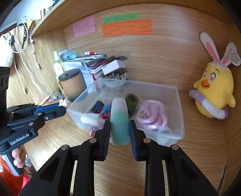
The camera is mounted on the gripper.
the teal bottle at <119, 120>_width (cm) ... 2
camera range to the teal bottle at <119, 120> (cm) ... 12
